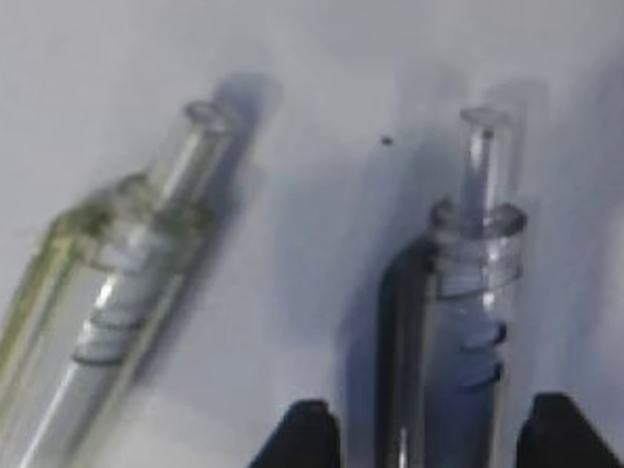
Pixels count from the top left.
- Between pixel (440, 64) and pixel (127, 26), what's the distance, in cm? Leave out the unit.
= 3
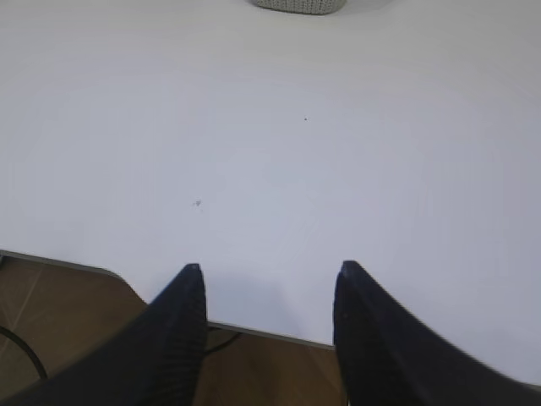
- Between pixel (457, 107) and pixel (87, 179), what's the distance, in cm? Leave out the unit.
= 37
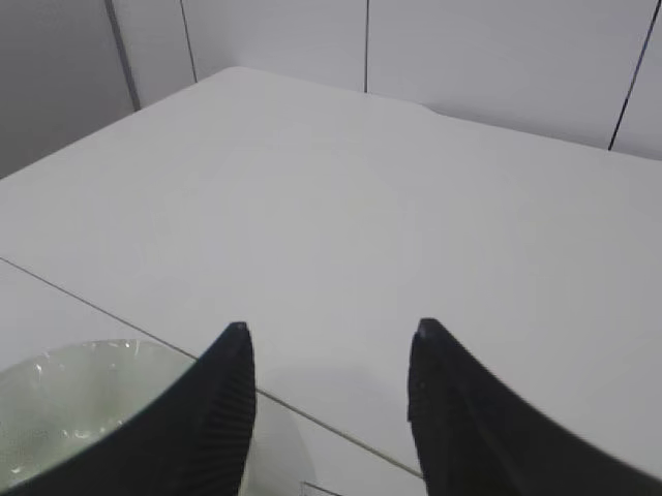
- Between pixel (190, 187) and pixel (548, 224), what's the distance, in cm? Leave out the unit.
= 45
